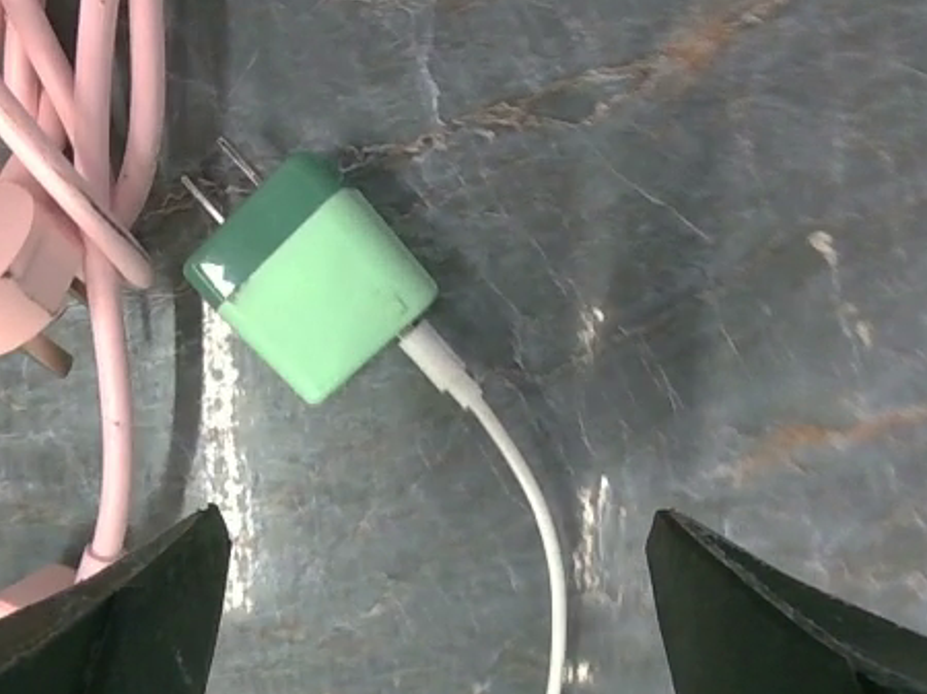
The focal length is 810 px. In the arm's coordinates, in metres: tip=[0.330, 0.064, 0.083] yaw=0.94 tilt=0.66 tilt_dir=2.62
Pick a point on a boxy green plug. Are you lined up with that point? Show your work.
Boxy green plug: pixel (303, 270)
Where the gripper would land if it went straight down: (462, 449)
Gap right in the picture ≈ -0.033 m
Gap up in the picture ≈ 0.048 m
Picture right, in the arm's axes = (cos(yaw), sin(yaw)) = (cos(0.94), sin(0.94)) = (0.590, 0.808)
Picture up, in the arm's axes = (-sin(yaw), cos(yaw)) = (-0.808, 0.590)
Move = gap right × picture right + gap up × picture up = -0.033 × (0.590, 0.808) + 0.048 × (-0.808, 0.590) = (-0.058, 0.002) m
Target = tip + move = (0.330, 0.064) + (-0.058, 0.002) = (0.272, 0.066) m
Length of the move = √((-0.058)² + 0.002²) = 0.058 m
Lined up (within 0.02 m)? 0.058 ≥ 0.02, so no
